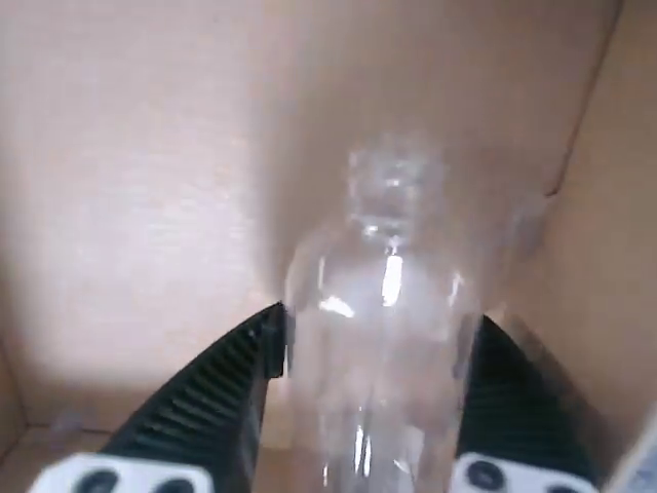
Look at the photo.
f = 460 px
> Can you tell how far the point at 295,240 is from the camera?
13.3 cm
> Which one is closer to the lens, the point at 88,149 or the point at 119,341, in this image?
The point at 88,149
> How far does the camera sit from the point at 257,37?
11.0 cm
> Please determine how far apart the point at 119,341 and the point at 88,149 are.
6.5 cm
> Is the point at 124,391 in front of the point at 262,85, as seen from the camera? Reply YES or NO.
NO
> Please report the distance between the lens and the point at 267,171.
12.6 cm
